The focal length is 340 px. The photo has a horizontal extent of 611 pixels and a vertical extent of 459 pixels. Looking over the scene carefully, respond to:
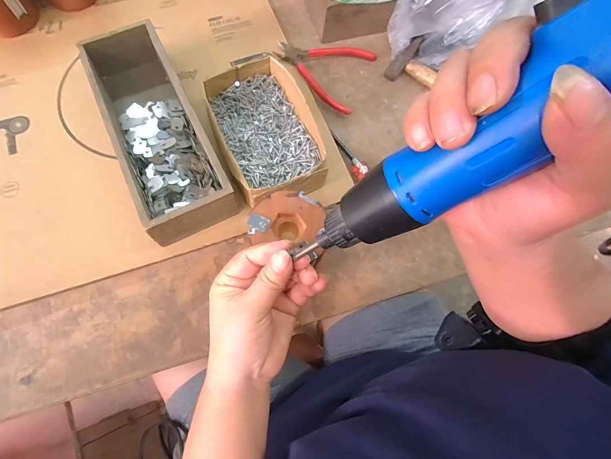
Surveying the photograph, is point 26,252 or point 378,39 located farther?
point 378,39

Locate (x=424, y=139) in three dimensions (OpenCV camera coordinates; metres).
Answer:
(0.049, -0.038, 0.148)

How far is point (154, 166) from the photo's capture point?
0.39 m

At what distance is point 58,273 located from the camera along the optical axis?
368 mm

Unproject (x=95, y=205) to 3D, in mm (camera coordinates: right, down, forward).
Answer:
(-262, -29, 403)

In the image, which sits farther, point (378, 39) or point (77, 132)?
point (378, 39)

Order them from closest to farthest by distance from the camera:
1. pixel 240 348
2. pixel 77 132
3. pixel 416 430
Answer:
pixel 416 430 < pixel 240 348 < pixel 77 132

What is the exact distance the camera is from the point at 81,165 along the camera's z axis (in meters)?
0.42

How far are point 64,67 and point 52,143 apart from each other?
0.13 m

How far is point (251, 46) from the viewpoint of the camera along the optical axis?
1.671ft

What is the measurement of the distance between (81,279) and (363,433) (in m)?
0.34

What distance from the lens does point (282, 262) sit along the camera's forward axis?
231mm

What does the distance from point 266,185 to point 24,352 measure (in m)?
0.33

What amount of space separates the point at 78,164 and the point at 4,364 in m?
0.24

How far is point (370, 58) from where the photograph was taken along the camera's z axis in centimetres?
53.0

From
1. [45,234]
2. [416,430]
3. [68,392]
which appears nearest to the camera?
[416,430]

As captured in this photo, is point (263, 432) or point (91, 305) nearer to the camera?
point (263, 432)

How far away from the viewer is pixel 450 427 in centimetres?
19.4

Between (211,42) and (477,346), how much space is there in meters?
0.52

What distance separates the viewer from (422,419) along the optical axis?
206 millimetres

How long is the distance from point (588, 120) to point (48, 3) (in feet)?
2.32

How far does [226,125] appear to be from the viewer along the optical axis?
0.43 m

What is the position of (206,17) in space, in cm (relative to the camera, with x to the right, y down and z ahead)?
(-15.7, -33.1, 52.2)
